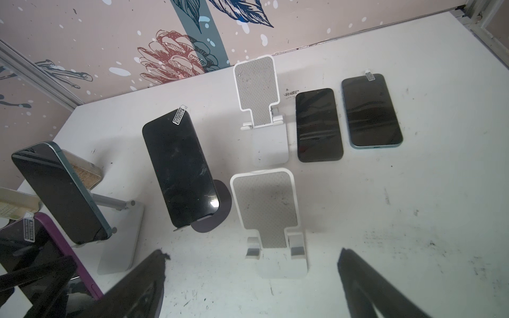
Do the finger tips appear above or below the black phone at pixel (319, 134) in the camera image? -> Below
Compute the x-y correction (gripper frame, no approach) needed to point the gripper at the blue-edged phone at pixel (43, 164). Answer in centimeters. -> Left: 27.0 centimeters; down: 2.6 centimeters
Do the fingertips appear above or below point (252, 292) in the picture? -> Above
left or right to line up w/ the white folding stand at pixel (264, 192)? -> Right
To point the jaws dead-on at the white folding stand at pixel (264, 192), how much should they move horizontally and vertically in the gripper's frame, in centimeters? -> Right: 1.3 centimeters; down: 2.7 centimeters
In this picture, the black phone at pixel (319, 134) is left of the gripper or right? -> Right
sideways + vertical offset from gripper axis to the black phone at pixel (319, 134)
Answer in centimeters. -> Right: 11.7 centimeters; down: 2.0 centimeters
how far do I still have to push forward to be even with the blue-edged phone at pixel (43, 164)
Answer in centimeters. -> 14.3 centimeters
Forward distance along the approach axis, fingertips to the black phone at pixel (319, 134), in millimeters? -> 231 millimeters
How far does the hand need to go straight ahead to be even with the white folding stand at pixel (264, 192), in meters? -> 0.087 meters
